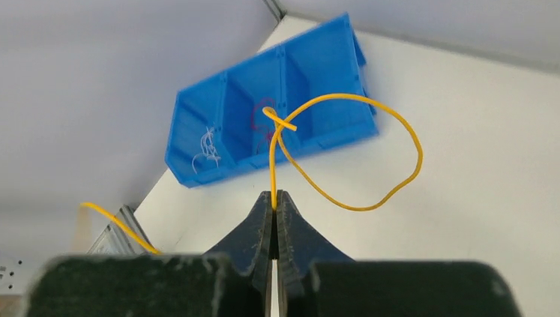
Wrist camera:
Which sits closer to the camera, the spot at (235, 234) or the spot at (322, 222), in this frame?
The spot at (235, 234).
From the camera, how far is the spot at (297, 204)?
24.9 in.
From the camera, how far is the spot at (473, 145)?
20.3 in.
